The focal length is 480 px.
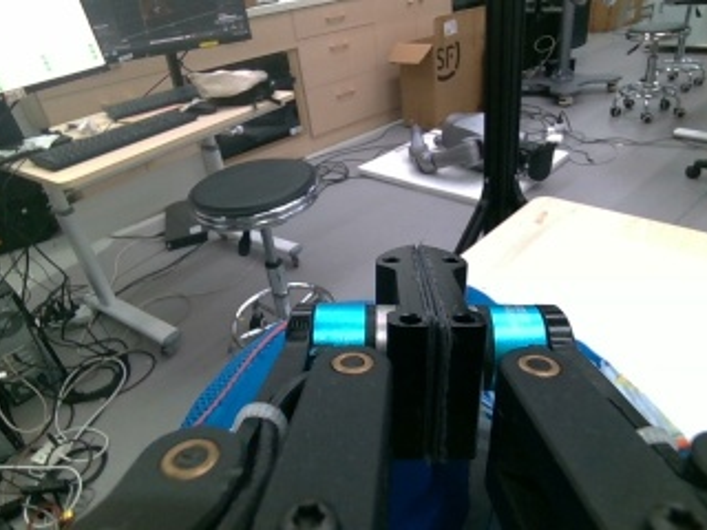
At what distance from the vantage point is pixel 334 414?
0.202 feet

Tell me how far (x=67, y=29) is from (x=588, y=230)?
144.7 centimetres

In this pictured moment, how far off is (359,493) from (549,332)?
0.170ft

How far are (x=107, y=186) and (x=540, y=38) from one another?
123.35 inches

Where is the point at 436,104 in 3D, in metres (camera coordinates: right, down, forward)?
(0.501, -0.965, 2.868)

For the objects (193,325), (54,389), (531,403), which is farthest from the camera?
(193,325)

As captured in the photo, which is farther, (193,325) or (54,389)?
(193,325)

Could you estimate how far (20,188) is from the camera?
2.22 m

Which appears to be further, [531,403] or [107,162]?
[107,162]

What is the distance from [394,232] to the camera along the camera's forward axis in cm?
198.6

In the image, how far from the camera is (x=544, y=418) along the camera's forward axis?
0.198 ft

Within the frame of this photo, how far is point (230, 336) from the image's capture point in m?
1.56

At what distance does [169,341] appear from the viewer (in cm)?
150.5

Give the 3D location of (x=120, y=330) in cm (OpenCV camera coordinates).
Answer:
(-79.0, 22.2, 165.4)

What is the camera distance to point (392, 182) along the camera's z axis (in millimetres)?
2410

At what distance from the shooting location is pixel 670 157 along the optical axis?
2275 mm

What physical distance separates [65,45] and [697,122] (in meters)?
3.01

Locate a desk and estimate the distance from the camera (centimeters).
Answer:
(127, 151), 125.7 centimeters
